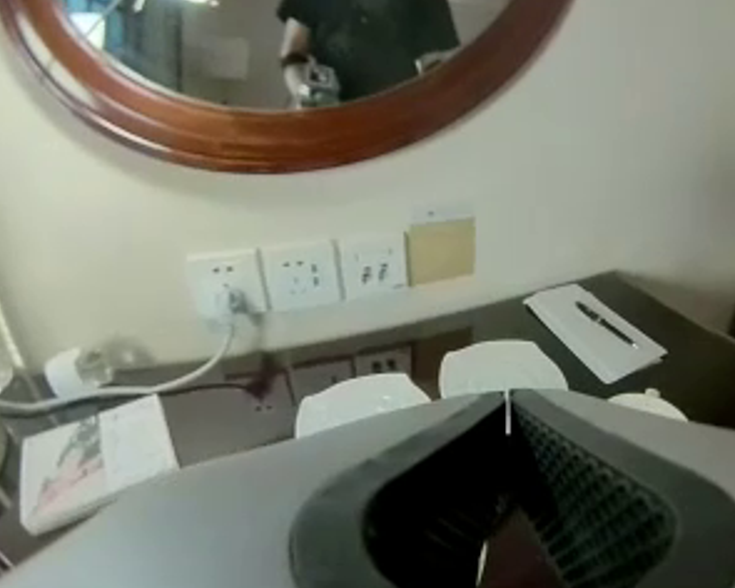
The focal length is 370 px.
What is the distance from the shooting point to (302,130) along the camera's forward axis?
41.6cm

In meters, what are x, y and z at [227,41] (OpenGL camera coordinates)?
(-0.172, 0.261, -0.369)

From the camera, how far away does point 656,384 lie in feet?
1.225

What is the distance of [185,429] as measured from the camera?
1.455 feet

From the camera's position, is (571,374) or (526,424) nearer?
(526,424)

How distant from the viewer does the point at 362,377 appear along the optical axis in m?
0.493

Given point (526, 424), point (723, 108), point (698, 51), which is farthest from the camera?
point (723, 108)

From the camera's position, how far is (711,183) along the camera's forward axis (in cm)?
57.4

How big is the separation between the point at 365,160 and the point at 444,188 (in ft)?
0.380

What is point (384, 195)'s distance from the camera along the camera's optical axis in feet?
1.604

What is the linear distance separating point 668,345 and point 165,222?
2.219 ft

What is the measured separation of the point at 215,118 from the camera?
15.67 inches

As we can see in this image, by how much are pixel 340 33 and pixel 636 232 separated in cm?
62.9

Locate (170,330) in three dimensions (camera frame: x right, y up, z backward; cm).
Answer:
(-26.6, -5.5, -53.3)

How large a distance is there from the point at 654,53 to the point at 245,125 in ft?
2.123

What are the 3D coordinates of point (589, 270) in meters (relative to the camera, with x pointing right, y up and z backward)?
(0.399, 0.029, -0.612)

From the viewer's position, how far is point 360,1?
0.360 metres

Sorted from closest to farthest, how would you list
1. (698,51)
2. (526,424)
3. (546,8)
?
(526,424) → (546,8) → (698,51)

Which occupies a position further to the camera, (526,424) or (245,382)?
(245,382)

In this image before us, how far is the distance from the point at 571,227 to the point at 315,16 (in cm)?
50.0

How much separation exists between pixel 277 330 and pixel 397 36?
0.414m

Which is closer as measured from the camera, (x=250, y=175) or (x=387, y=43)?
(x=387, y=43)

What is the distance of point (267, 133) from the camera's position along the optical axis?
16.22 inches
